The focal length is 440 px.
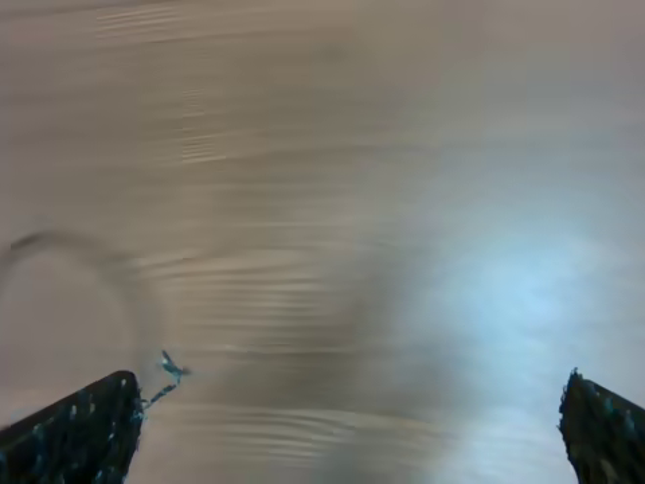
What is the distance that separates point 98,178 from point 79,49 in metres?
0.147

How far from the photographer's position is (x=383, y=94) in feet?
1.225

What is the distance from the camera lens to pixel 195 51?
16.78 inches

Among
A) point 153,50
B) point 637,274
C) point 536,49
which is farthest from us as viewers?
point 153,50

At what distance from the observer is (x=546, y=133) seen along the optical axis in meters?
0.335

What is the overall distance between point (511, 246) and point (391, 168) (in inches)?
4.45

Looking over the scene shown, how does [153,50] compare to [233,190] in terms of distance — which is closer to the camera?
[233,190]

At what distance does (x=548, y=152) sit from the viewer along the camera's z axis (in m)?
0.331

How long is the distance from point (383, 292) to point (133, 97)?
302mm

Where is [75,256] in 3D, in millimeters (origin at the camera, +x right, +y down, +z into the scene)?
(-218, 13, 404)

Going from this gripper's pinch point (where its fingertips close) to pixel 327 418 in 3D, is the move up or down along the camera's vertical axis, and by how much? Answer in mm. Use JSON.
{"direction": "down", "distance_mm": 98}

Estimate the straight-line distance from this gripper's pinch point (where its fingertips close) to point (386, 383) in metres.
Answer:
0.241

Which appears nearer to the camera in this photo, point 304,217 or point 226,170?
point 304,217

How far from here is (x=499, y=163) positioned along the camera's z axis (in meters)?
0.338

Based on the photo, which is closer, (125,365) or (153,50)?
(125,365)

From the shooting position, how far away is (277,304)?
1.160 ft

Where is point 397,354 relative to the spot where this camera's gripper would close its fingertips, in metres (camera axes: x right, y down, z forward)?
(0.050, 0.050, 0.230)

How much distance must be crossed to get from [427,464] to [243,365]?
6.15 inches

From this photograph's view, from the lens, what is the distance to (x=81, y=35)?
18.18 inches

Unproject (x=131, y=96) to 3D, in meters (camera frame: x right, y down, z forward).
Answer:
(-0.182, -0.139, 0.431)

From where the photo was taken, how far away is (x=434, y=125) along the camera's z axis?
35.7 centimetres

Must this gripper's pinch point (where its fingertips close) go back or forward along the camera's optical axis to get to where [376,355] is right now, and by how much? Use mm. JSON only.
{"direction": "forward", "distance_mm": 233}

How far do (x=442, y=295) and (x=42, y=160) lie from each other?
393mm

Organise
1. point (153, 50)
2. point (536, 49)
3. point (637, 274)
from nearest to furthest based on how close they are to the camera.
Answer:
point (637, 274)
point (536, 49)
point (153, 50)

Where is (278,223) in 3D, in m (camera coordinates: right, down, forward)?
(-0.035, -0.015, 0.368)

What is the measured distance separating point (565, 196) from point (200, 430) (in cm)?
33.5

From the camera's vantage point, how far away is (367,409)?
1.053 ft
